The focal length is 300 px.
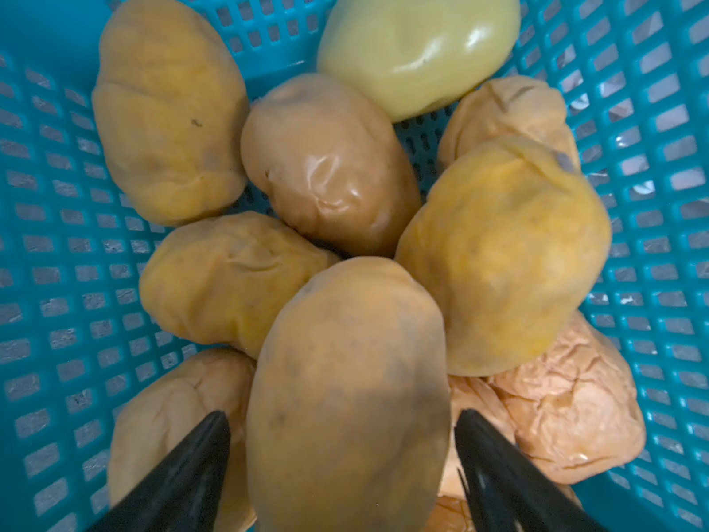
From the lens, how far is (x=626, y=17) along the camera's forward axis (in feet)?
0.383

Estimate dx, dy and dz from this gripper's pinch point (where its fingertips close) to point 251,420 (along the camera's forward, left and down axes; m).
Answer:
(-0.017, 0.023, -0.013)

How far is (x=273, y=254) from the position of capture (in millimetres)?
115

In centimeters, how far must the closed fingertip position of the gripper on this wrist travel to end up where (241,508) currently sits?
4.1

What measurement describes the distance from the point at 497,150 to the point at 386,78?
0.062 metres

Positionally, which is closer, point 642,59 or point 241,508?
point 241,508

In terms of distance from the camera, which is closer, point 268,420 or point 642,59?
point 268,420

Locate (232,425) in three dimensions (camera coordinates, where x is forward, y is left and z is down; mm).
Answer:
(104, 44, 54)

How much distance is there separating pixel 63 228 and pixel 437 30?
0.166 metres

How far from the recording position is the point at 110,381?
0.372 ft

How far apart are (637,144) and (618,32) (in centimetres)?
4.0

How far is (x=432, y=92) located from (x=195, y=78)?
0.339ft

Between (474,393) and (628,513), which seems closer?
(474,393)

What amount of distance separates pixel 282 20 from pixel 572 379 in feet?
0.671

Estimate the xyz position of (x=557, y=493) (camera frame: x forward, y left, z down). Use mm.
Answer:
(65, -43, 45)

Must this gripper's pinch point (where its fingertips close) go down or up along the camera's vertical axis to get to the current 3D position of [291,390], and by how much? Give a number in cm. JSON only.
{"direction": "up", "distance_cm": 2.3}

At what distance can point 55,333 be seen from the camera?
0.100 m

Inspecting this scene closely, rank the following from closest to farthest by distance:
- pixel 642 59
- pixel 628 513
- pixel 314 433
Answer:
1. pixel 314 433
2. pixel 642 59
3. pixel 628 513

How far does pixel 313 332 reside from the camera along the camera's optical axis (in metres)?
0.076

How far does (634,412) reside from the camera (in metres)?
0.132

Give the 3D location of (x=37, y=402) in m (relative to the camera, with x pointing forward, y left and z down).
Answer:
(0.090, 0.102, 0.041)

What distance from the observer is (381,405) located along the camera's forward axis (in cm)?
7.0

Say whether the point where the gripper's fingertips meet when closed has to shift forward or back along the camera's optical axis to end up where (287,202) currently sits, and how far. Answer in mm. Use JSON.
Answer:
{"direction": "forward", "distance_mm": 23}

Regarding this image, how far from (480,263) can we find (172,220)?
0.126 meters

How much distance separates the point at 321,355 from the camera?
7.2 cm

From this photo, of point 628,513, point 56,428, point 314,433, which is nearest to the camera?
point 314,433

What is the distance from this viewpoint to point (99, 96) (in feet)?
0.370
